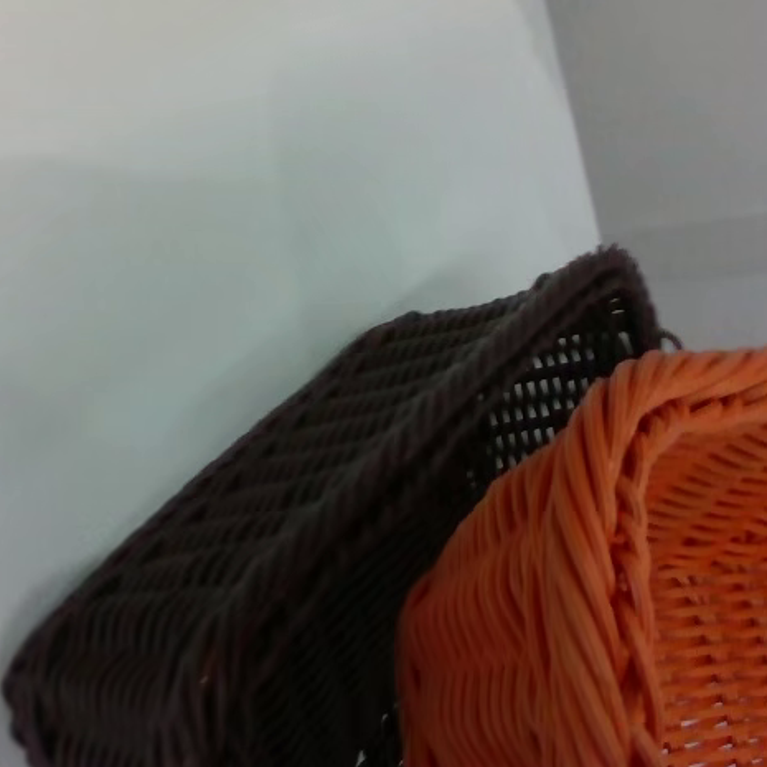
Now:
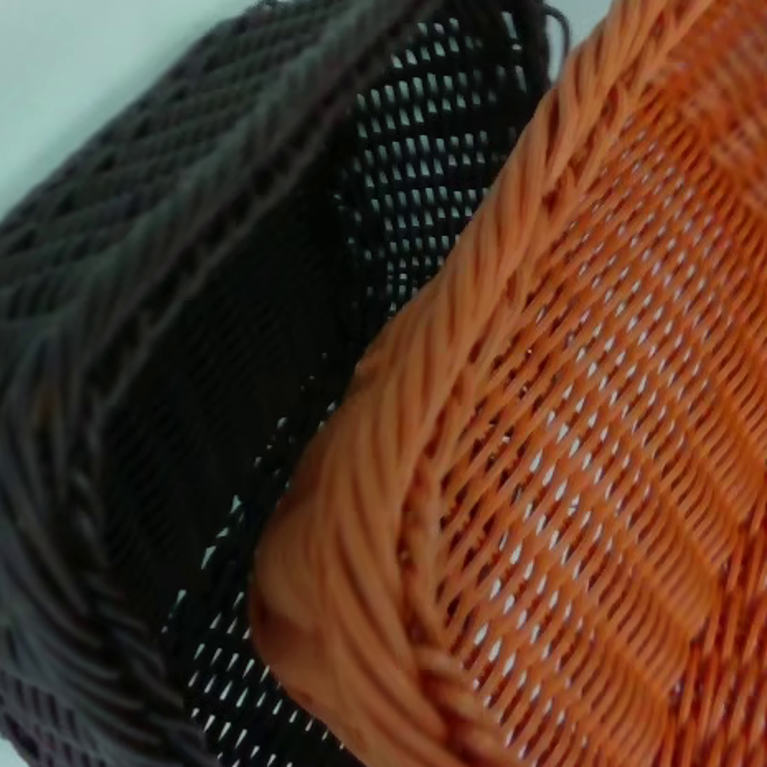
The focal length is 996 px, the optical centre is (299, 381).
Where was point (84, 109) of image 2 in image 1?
[256, 400]
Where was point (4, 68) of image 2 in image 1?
[197, 370]
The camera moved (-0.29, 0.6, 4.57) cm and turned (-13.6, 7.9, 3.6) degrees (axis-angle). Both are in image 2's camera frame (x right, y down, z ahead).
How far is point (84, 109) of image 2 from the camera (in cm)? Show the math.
Match in image 1: (256, 400)
Lens distortion: small
Without the rotation = (256, 400) rotated by (13.6, -7.9, -3.6) degrees = (107, 165)
Disparity in y = 165 − 109 = 56 px
Pixels from centre = 165 − 381 = -216 px
Depth = (focal length × move down − pixels from centre × move ahead) ÷ disparity = (996 × 0.6 − (-216) × 4.57) ÷ 56 = (597.6 − (-987.12)) ÷ 56 = 1584.72 ÷ 56 = 28.3 cm
